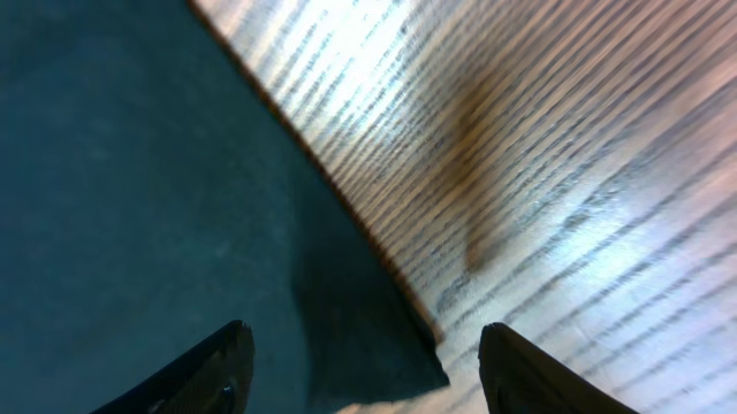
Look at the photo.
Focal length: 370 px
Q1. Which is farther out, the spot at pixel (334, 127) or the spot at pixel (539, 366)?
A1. the spot at pixel (334, 127)

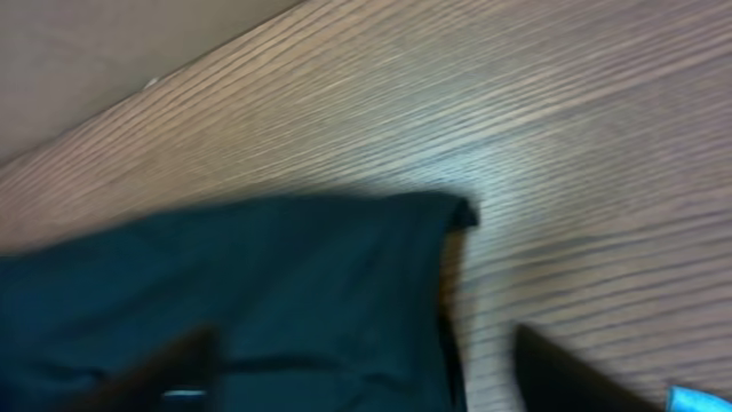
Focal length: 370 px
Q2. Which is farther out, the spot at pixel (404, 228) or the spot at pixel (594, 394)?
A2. the spot at pixel (404, 228)

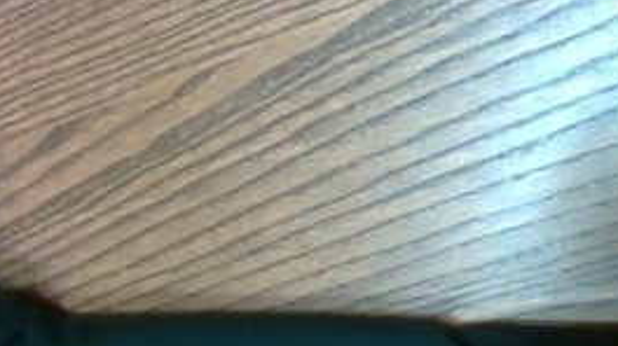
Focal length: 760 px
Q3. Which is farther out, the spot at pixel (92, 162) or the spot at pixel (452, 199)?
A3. the spot at pixel (92, 162)

